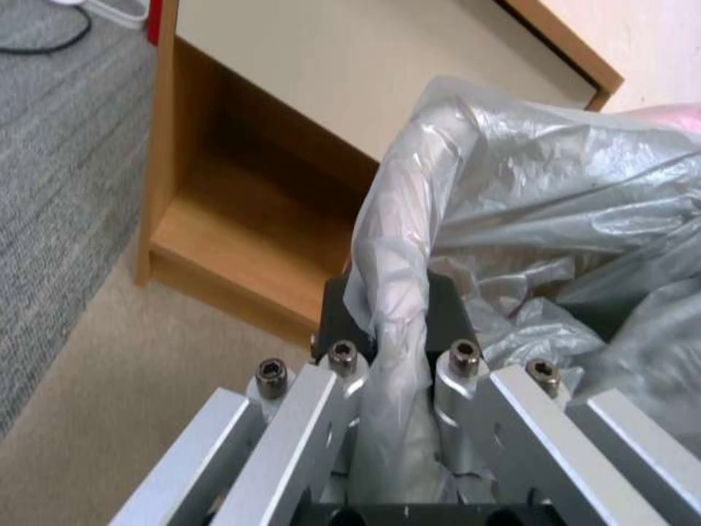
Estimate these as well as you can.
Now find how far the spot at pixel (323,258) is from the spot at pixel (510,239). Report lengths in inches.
17.7 in
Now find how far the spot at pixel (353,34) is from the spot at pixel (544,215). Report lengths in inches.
9.1 in
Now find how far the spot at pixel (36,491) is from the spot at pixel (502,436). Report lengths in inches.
16.8 in
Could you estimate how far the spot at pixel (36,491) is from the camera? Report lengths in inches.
12.8 in
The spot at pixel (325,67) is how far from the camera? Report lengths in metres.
0.326 m
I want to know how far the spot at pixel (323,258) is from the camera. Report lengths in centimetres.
57.9 cm
